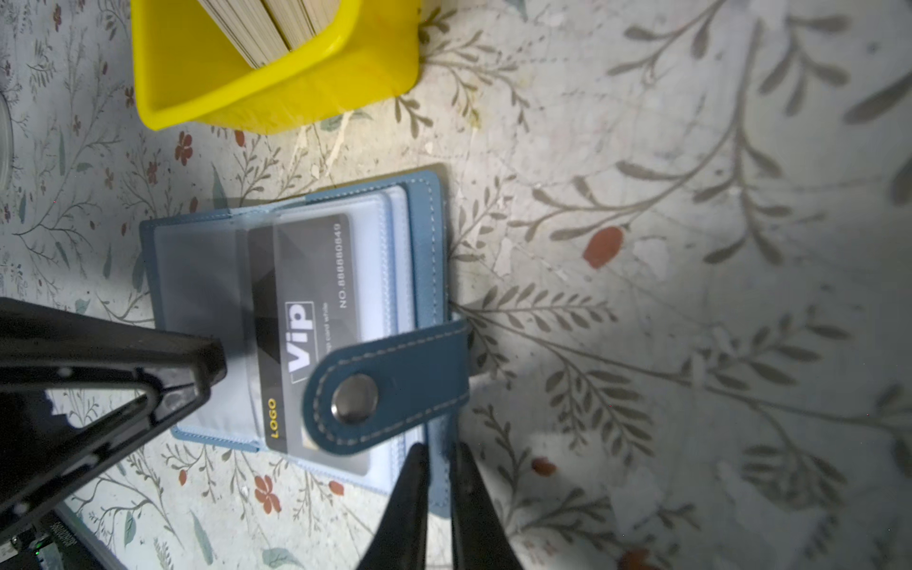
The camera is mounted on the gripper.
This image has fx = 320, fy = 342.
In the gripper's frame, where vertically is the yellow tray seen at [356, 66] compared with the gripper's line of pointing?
Up by 97 mm.
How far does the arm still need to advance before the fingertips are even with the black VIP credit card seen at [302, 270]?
35 mm.
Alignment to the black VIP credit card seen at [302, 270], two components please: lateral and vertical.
Left by 48 mm, then up by 42 mm.
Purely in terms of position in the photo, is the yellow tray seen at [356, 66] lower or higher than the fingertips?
Higher.
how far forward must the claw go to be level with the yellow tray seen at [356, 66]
33 mm.
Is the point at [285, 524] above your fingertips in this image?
No.
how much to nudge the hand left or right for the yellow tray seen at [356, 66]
Left by 23 mm.
